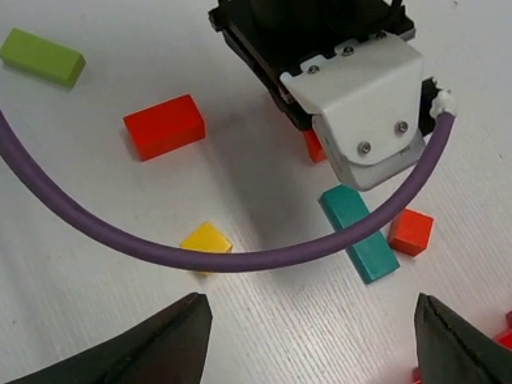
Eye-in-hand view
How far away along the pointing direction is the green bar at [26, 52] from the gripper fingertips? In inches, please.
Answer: 10.0 inches
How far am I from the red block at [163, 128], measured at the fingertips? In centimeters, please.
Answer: 25.4 centimeters
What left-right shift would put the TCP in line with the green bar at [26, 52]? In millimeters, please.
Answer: left: 214 millimeters
